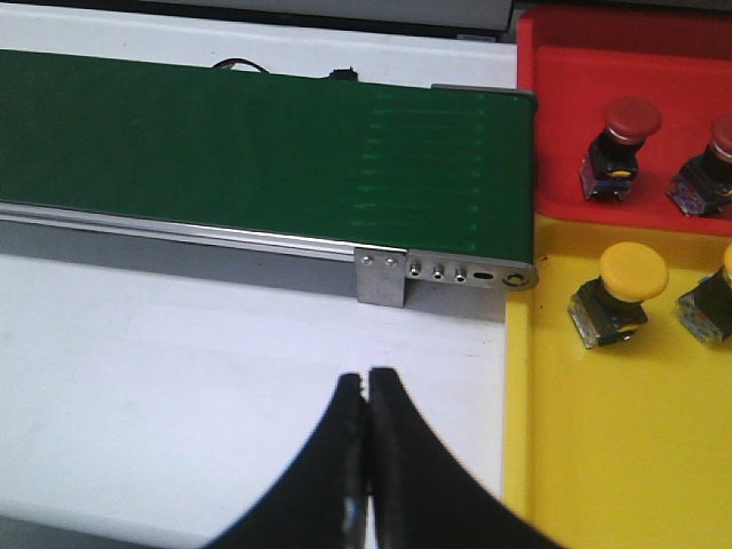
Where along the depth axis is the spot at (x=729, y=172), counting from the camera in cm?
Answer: The distance from the camera to the spot at (x=729, y=172) comes out to 39.0 centimetres.
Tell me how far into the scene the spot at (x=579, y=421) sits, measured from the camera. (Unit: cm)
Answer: Seen from the camera, the spot at (x=579, y=421) lies at a depth of 35.2 centimetres.
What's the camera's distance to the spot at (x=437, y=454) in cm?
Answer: The distance between the lens and the spot at (x=437, y=454) is 8.0 centimetres.
